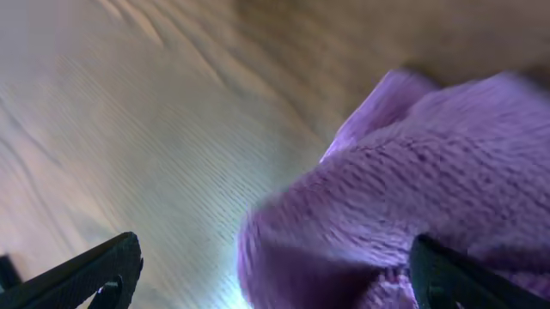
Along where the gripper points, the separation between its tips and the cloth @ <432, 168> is 1.4 centimetres.
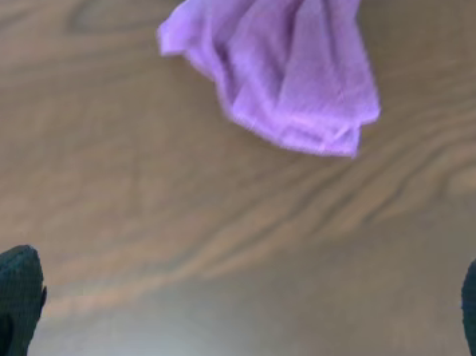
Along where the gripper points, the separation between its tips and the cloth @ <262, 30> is 27.6 centimetres.
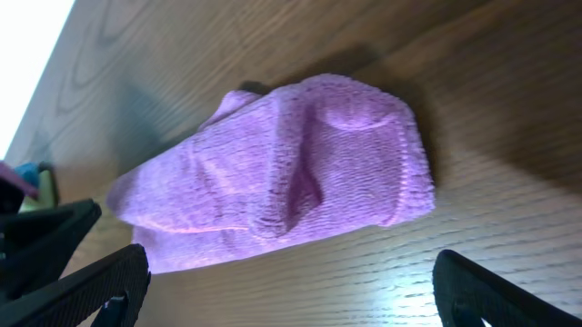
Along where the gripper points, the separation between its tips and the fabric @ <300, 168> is 7.6 centimetres.
